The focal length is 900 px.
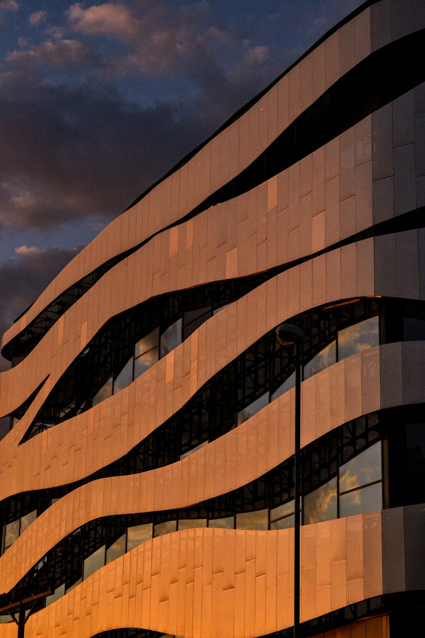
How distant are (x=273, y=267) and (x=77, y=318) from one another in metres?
18.2

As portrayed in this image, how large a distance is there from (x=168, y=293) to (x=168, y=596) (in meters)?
13.1

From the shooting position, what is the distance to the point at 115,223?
1854 inches

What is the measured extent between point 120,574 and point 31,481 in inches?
472

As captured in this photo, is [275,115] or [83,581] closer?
[275,115]

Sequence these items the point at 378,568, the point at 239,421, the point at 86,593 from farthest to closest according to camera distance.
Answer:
the point at 86,593 > the point at 239,421 > the point at 378,568

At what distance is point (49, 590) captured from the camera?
144 feet

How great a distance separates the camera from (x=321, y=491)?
30125mm

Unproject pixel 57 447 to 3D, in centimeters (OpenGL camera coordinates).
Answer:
(-822, -678, -4788)

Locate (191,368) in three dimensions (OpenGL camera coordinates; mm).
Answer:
(-876, -2044, -37656)

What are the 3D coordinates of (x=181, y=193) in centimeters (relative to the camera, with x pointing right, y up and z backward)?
(-143, 573, -4125)

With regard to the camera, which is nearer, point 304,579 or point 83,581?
point 304,579

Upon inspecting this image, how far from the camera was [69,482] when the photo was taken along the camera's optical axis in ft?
150

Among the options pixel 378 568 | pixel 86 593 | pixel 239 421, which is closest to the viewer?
pixel 378 568

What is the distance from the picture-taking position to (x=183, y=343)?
3866 centimetres

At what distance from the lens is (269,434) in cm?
3216

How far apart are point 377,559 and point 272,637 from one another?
608cm

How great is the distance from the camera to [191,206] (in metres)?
40.3

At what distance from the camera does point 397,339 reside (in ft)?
94.7

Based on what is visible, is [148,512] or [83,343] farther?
[83,343]

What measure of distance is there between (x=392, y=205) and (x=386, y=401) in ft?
21.2

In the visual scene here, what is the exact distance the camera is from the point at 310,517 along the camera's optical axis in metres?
30.5

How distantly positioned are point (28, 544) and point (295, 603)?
3156 centimetres
